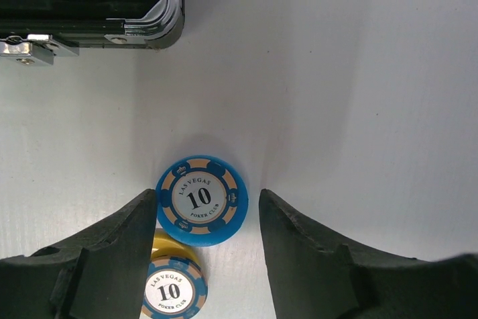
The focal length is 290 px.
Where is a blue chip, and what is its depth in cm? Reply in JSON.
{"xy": [201, 187], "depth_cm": 14.5}
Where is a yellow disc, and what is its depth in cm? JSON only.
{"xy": [165, 248], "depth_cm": 15.7}
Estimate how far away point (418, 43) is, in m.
0.140
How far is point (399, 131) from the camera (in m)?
0.149
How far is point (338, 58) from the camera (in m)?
0.142
